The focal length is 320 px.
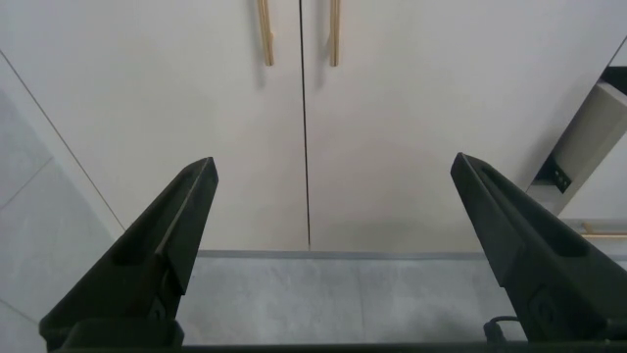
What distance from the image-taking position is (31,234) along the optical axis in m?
0.456

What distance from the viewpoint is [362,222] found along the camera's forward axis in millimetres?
568

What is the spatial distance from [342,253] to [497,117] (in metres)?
0.428

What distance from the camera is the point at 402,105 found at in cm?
41.0

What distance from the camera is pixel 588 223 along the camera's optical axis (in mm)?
590

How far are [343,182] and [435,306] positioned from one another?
0.370 metres

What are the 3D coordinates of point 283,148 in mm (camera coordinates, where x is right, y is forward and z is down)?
(-43, 454, -46)

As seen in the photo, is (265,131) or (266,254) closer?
(265,131)

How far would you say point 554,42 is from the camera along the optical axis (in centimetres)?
35.8

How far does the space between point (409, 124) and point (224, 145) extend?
0.256 meters

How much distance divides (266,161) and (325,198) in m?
0.119

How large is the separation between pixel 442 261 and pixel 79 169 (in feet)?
2.390

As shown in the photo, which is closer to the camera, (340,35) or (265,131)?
(340,35)

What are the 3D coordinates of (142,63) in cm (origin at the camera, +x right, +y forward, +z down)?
(-20.1, 37.1, -13.8)

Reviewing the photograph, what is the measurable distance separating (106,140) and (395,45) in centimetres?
40.9

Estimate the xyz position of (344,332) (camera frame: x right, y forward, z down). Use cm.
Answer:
(5.9, 62.4, 29.8)

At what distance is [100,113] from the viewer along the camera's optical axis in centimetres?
42.0

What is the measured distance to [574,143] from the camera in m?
0.489

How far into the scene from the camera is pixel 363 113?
0.417m

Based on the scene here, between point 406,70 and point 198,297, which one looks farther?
point 198,297

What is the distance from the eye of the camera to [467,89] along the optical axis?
0.396 m

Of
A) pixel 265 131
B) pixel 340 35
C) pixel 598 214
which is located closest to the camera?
pixel 340 35

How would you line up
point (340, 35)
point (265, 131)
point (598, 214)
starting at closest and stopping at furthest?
point (340, 35) → point (265, 131) → point (598, 214)
